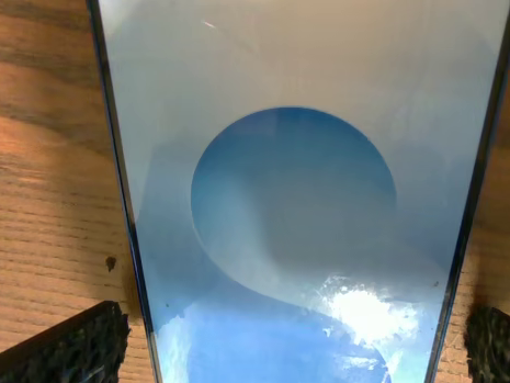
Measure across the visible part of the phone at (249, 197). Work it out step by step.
True size ≈ 8.0 cm
Endpoints: (123, 197), (477, 197)
Size in pixels = 477 − 123 = 354 px
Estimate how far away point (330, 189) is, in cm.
7.5
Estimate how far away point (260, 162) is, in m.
0.073
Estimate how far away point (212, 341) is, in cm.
9.2
